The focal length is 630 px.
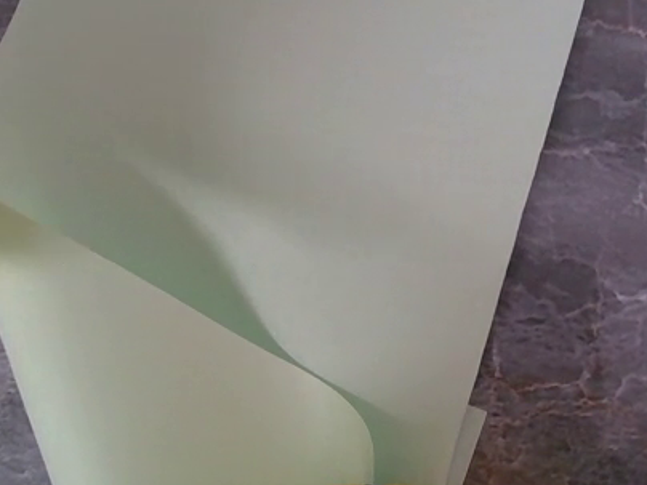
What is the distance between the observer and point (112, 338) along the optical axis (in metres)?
0.107

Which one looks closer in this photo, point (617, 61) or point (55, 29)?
point (617, 61)

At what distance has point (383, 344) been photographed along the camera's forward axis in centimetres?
9.4

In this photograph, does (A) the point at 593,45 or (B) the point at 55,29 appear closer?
(A) the point at 593,45

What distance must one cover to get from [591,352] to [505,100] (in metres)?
0.040

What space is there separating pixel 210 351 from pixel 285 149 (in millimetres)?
35

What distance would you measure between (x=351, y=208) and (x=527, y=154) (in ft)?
0.092

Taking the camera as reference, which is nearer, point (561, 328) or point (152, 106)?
point (561, 328)

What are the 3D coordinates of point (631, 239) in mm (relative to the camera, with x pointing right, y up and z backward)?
(45, 1, -87)

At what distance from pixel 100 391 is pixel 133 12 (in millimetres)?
65

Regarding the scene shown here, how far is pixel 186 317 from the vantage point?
0.104 meters

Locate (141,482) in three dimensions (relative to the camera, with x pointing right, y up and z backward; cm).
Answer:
(-2.9, -3.9, -10.2)

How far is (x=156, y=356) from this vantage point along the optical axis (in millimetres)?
104

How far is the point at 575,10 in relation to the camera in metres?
0.093

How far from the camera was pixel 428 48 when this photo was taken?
9.8cm

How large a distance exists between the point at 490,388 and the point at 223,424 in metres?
0.042

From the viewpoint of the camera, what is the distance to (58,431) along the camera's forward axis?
0.108 m

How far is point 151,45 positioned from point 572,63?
6.9 cm

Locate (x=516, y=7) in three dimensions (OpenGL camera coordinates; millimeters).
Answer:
(29, 36, -95)

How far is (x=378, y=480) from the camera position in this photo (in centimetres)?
9.2

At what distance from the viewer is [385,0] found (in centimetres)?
10.1
